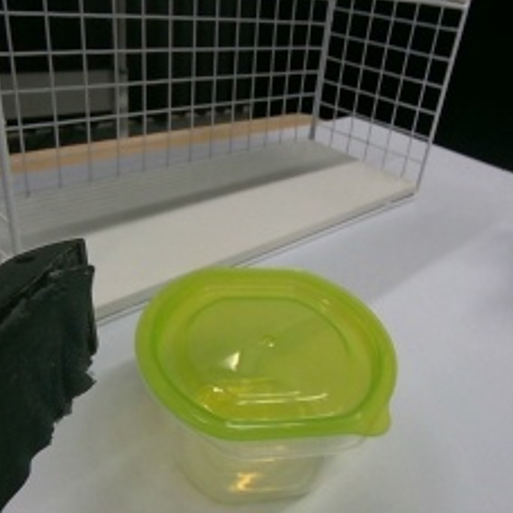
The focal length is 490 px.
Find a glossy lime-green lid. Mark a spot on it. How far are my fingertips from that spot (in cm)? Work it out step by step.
Where the fingertips would meet: pixel (327, 275), depth ≈ 11.4 cm
Glossy lime-green lid: pixel (266, 352), depth ≈ 19.9 cm
Ahead = object depth - fingertip depth = 19.9 - 11.4 = 8.5 cm
Right of the fingertips ≈ -1.7 cm
Down from the fingertips ≈ 3.7 cm
Distance = √(ahead² + right² + down²) = √(8.5² + (-1.7)² + 3.7²) = 9.4 cm
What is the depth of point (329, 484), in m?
0.215
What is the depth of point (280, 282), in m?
0.240
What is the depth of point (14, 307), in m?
0.070
